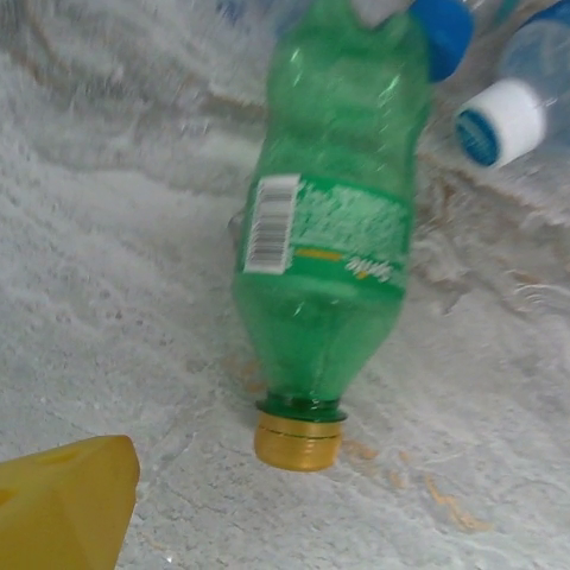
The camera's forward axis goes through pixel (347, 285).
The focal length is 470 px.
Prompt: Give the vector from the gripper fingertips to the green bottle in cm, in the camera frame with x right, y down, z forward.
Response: (-0.9, -4.2, 4.7)

